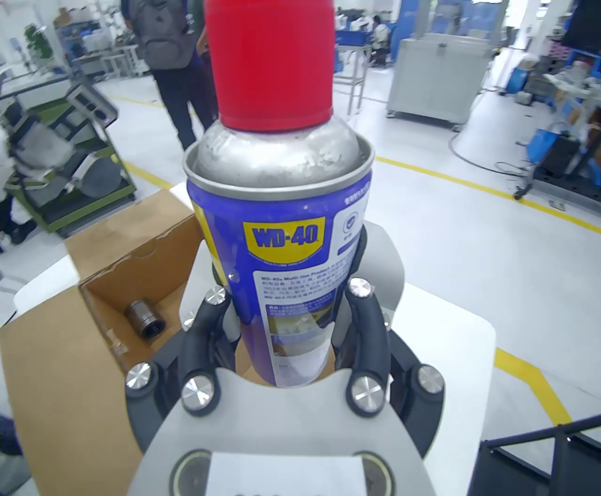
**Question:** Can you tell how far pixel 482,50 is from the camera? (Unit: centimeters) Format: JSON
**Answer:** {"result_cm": 225.3}

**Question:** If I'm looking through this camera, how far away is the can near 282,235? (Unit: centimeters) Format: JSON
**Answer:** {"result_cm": 6.3}

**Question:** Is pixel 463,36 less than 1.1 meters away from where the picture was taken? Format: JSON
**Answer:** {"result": false}

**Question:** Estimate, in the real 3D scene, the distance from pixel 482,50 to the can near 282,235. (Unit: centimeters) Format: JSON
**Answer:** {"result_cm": 379.9}

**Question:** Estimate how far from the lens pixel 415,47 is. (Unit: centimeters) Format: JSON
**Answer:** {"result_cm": 261.6}

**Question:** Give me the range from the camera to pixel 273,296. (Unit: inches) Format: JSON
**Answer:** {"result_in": 3.2}

